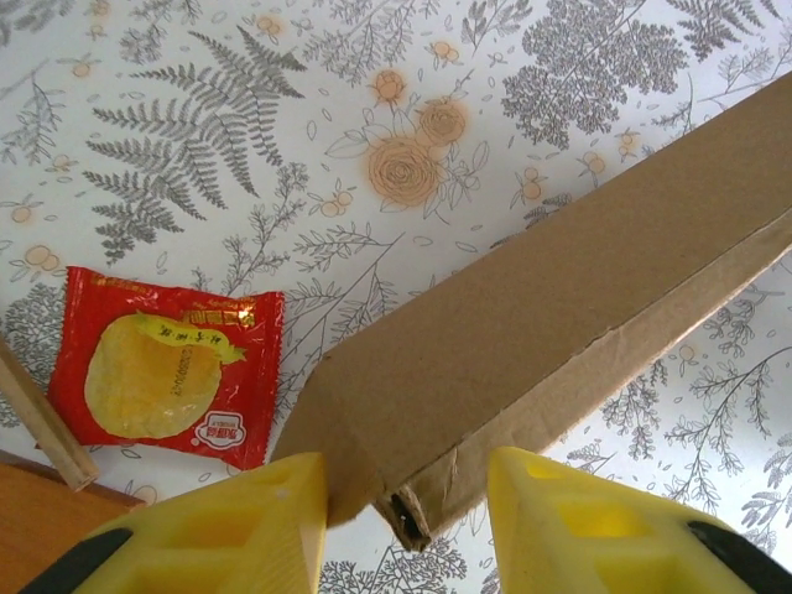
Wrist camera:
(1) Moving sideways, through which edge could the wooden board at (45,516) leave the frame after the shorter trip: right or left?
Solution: Left
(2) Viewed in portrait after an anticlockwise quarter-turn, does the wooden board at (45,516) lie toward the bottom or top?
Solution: Bottom
